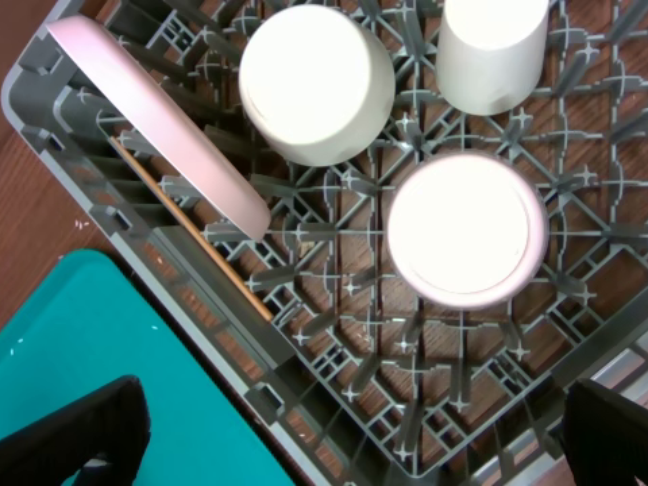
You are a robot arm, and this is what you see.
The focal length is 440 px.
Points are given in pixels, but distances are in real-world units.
The straight-line distance between point (586, 236) and point (600, 321) is 0.068m.
The camera sees point (600, 321) at a depth of 0.330m.
As the crow flies, point (24, 407) to point (363, 57) is 0.531m.
As the crow flies, point (209, 118) to point (451, 435) is 0.344m.
The z-distance from the camera to point (451, 435) is 0.372m.
When point (24, 407) and point (122, 213) are compared by camera distance, the farther is point (24, 407).
Point (209, 118) sits 0.380m from the camera.
Looking through the camera, point (586, 236) is about 0.332m away.
